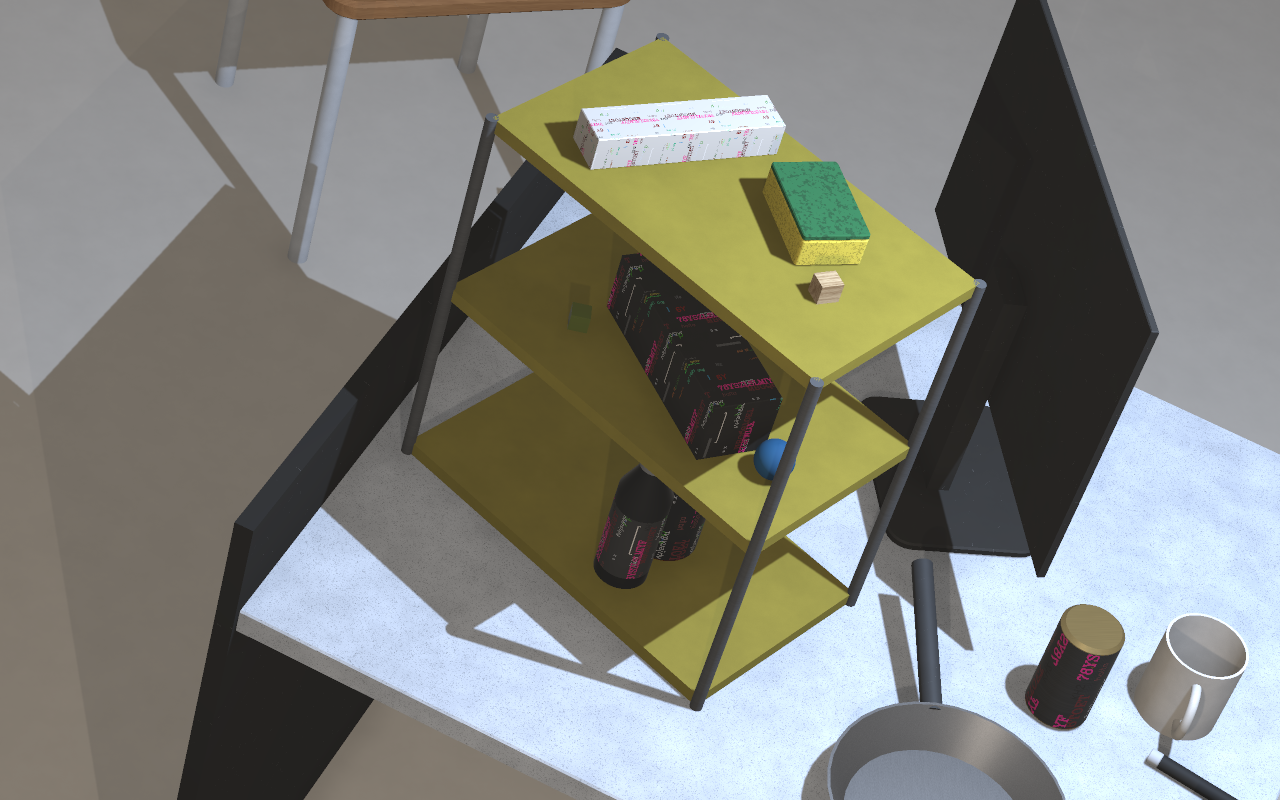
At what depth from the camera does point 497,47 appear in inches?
191.06

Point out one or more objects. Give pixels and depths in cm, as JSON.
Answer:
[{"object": "block", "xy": [826, 287], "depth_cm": 283.9}, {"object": "ball", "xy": [769, 457], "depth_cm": 296.2}]

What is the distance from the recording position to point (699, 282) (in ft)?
9.303

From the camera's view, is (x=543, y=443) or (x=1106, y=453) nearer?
(x=543, y=443)

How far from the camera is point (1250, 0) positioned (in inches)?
213.77

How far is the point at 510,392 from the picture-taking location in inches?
130.25

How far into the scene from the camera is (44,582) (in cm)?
388.3

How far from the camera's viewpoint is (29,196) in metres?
4.372

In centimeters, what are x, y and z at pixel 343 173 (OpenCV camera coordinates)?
(-42.6, -32.5, 455.9)

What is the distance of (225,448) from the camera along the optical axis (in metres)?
4.115

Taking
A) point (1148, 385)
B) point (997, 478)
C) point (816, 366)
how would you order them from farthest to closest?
point (1148, 385) > point (997, 478) > point (816, 366)

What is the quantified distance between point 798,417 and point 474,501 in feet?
1.647

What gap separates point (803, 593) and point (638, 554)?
0.192 metres

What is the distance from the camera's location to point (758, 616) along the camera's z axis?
316.0cm

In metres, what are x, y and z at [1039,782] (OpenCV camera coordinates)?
(0.385, 0.369, 3.063)

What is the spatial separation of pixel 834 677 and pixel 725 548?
17.9 cm

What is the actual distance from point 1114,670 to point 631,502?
0.552 meters
